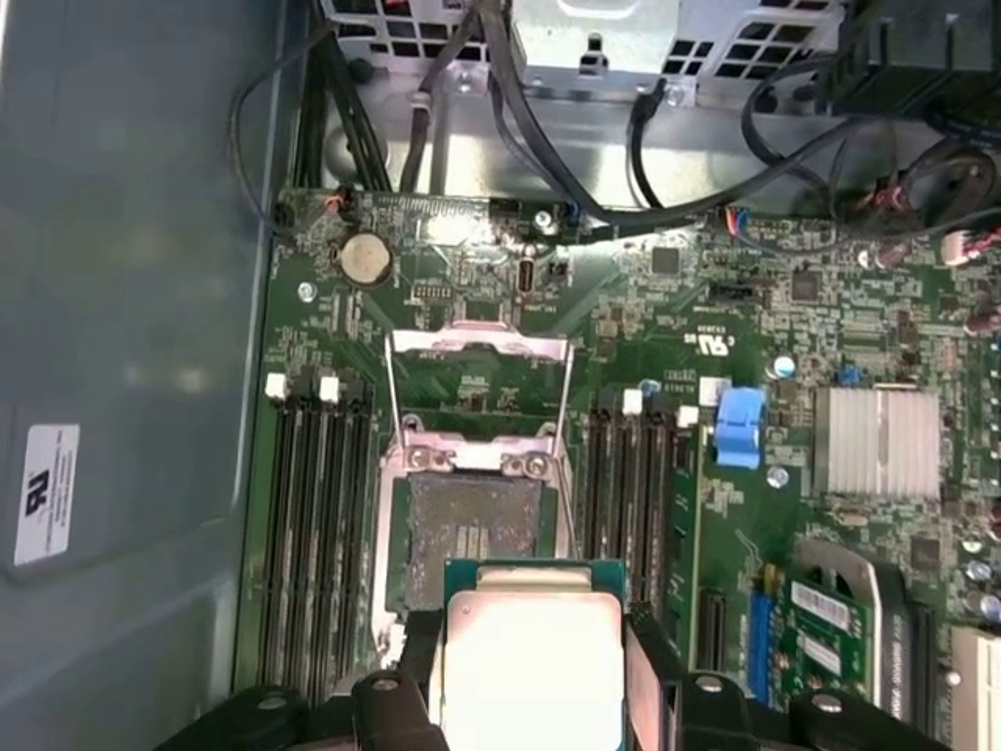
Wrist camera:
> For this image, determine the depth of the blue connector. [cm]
24.6
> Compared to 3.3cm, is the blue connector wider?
no
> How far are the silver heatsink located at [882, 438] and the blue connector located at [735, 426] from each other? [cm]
5.6
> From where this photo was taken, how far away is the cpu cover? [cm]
25.0
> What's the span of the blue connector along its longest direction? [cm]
3.1
